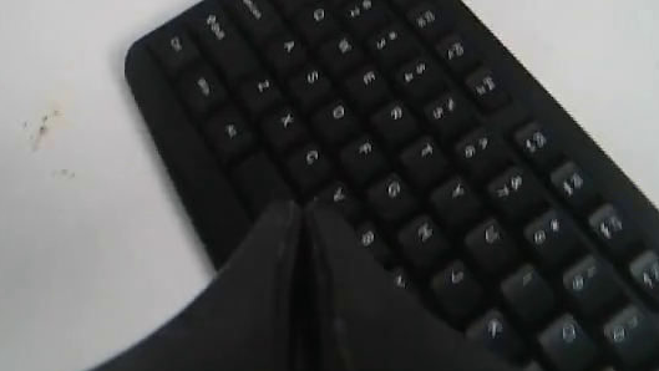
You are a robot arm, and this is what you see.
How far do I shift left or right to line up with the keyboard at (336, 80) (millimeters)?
right by 18
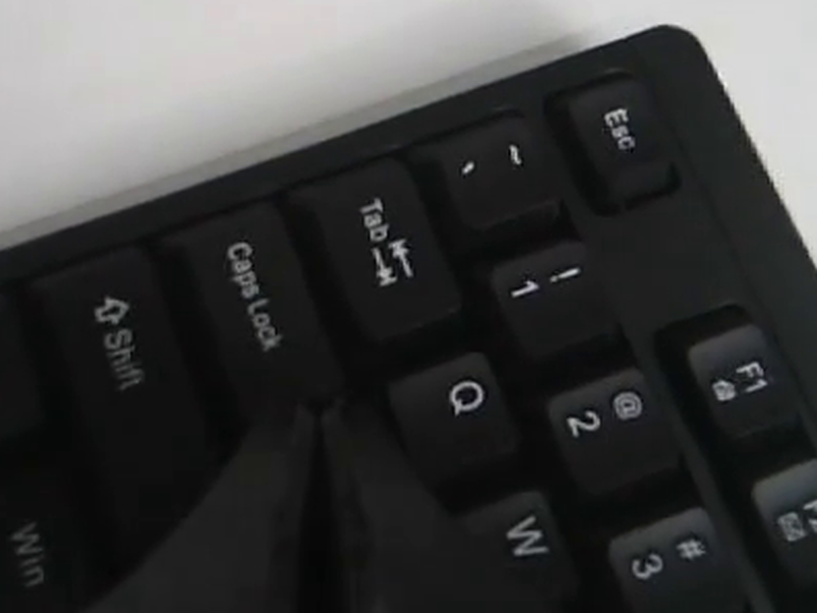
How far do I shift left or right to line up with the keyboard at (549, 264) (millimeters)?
right by 32
